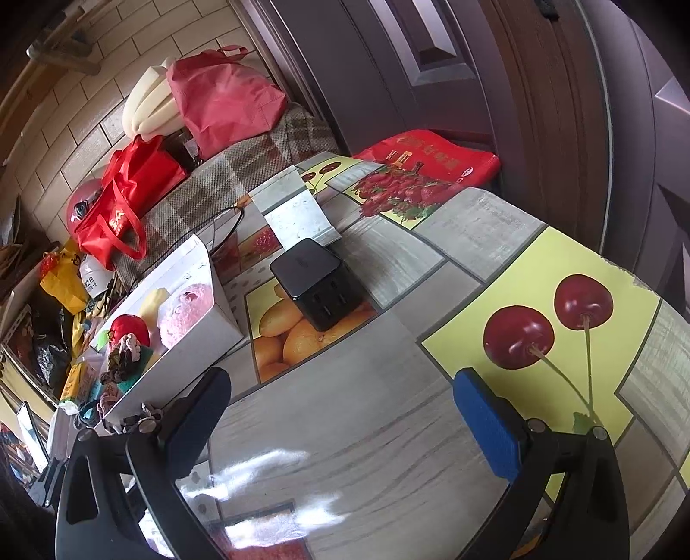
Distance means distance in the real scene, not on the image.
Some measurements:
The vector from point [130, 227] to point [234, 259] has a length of 49 centimetres.
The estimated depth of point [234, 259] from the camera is 34 centimetres.
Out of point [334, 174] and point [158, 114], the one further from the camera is point [158, 114].
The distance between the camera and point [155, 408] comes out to 18 centimetres.
